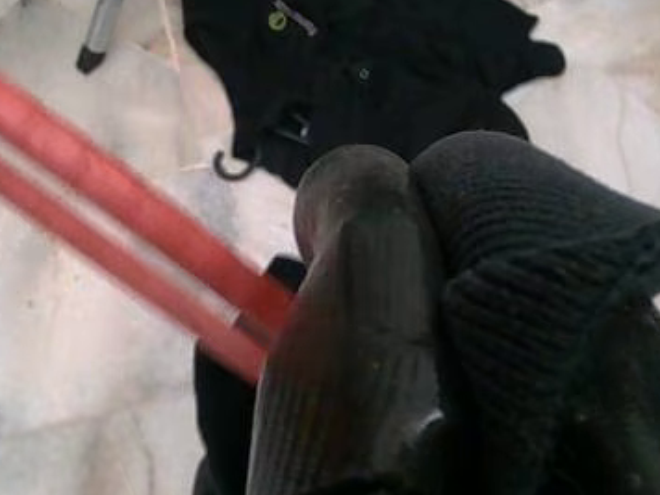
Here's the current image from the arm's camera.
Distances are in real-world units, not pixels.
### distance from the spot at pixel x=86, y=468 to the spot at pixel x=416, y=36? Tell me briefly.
Approximately 65.7 cm.

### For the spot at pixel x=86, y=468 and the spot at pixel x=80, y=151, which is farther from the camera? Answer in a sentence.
My answer is the spot at pixel x=86, y=468.

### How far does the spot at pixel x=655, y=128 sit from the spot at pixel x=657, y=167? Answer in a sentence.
That's roughly 6.2 cm.

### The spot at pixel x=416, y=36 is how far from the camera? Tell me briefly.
About 99.3 cm.

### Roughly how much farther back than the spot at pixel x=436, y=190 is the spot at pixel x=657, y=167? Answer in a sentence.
That's about 90.9 cm.

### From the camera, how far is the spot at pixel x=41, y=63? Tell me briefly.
Approximately 95.8 cm.

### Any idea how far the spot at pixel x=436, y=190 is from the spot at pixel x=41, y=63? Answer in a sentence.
I get 97.7 cm.

